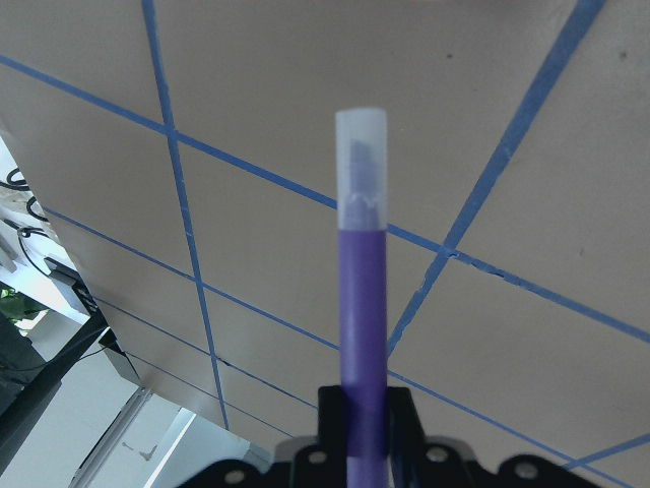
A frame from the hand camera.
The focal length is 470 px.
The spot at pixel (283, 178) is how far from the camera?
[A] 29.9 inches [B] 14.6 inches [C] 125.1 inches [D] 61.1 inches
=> B
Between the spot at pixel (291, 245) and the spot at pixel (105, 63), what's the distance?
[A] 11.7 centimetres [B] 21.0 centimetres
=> B
